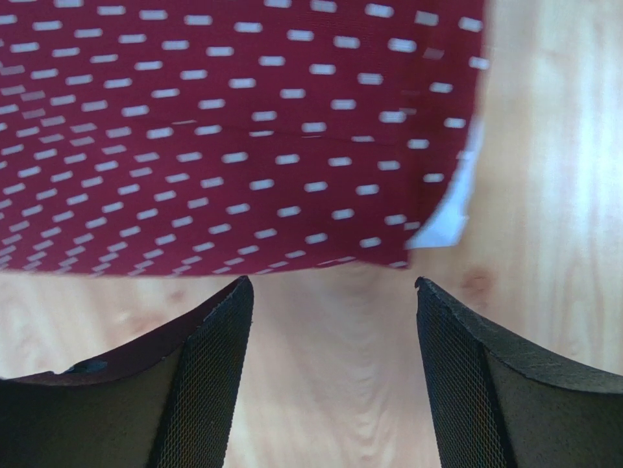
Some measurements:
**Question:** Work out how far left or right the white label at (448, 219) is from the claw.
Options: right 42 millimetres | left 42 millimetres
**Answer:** right 42 millimetres

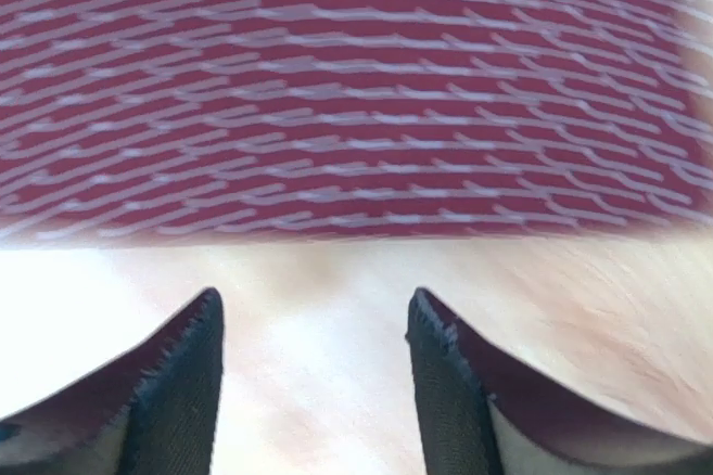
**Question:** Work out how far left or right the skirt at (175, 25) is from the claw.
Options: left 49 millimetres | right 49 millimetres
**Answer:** left 49 millimetres

